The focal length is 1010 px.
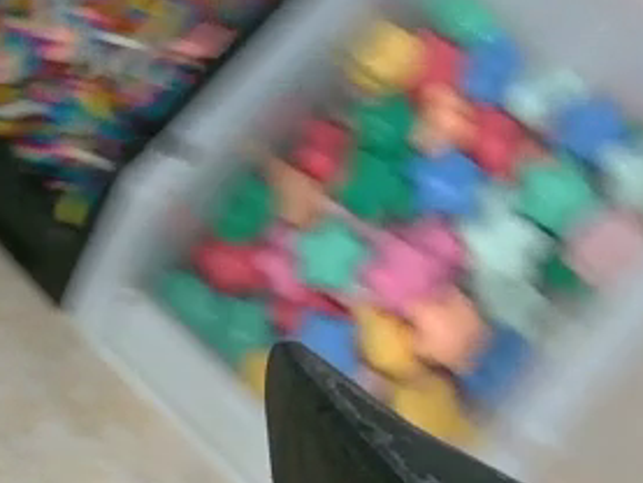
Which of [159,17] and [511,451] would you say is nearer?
[511,451]

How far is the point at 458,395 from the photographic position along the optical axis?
12.30 inches

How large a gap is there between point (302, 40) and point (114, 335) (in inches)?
4.01

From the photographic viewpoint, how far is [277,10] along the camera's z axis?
11.23 inches

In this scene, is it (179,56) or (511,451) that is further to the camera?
(179,56)

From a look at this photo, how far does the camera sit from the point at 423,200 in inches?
12.73

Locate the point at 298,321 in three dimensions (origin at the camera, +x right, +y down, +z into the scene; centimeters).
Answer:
(-0.8, 2.5, 31.6)

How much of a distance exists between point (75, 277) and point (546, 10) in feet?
0.538

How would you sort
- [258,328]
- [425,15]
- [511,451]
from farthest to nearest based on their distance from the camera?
[425,15] → [258,328] → [511,451]

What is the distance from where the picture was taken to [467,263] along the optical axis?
32.3cm

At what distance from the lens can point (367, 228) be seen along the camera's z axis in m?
0.324

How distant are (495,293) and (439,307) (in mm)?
18

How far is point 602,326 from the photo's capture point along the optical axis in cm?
26.4

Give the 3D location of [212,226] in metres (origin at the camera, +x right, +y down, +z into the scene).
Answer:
(-0.036, -0.005, 0.325)

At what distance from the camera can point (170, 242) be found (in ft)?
1.029

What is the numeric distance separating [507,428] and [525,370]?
0.059 metres

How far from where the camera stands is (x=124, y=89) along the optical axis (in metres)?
0.326

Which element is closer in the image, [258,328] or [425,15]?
[258,328]

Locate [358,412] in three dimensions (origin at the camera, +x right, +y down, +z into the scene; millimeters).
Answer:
(4, 19, 116)

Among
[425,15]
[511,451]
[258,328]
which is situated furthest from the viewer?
[425,15]

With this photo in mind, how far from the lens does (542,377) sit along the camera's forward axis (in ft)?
0.862

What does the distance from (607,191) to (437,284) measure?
58 millimetres

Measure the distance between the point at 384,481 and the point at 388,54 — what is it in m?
0.248
